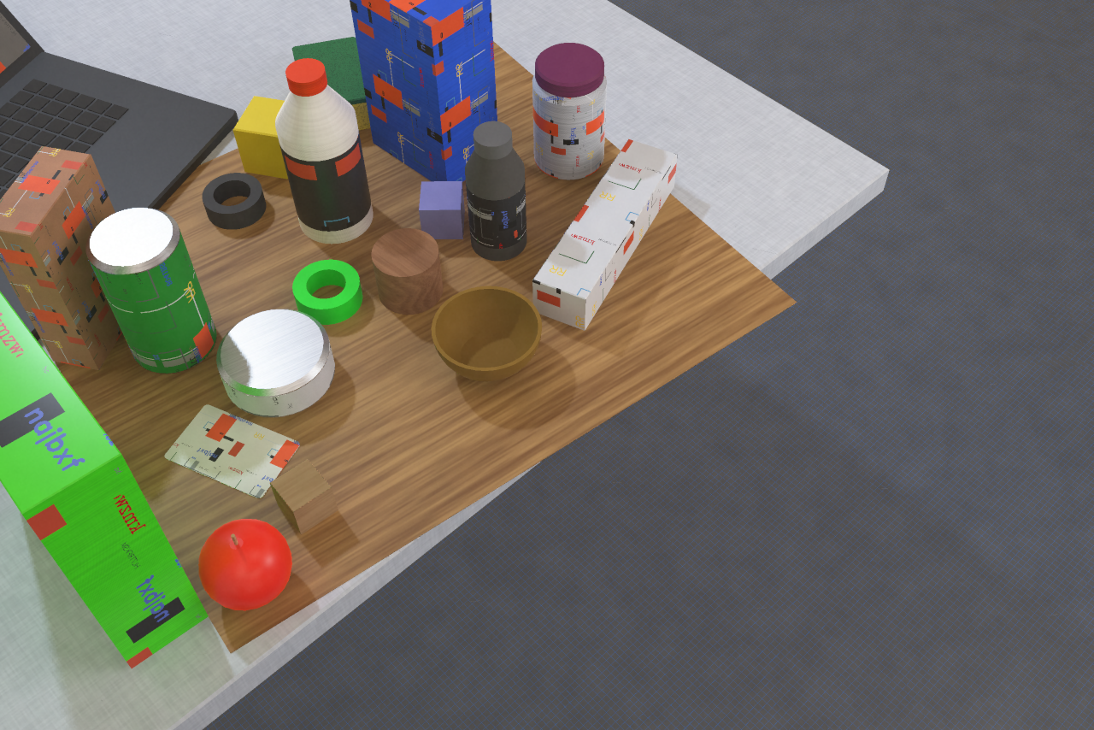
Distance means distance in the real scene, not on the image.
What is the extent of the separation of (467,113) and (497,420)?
11.04 inches

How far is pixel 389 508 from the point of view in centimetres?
82.6

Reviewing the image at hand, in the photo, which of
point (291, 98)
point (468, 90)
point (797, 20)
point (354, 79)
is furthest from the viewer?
point (797, 20)

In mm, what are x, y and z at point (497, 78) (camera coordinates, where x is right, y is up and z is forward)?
(-48, 279, 1124)

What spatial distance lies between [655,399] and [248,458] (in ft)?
3.363

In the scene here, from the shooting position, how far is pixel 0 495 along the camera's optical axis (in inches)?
32.91

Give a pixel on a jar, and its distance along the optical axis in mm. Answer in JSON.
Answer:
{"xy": [569, 110], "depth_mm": 965}

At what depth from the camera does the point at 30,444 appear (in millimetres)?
625

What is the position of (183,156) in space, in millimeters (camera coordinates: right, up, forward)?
(-327, 188, 1042)

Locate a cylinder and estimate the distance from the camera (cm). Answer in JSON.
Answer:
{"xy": [408, 271], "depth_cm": 90.6}

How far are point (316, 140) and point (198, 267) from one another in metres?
0.163

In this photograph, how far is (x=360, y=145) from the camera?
943 millimetres

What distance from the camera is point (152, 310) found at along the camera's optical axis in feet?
2.757

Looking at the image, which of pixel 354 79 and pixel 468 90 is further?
pixel 354 79

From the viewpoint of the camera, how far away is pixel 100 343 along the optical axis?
2.949 ft

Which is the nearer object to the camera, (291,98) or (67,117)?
(291,98)

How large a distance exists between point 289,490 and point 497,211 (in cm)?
28.2

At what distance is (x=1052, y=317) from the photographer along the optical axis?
189.6cm

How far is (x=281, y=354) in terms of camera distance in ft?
2.850
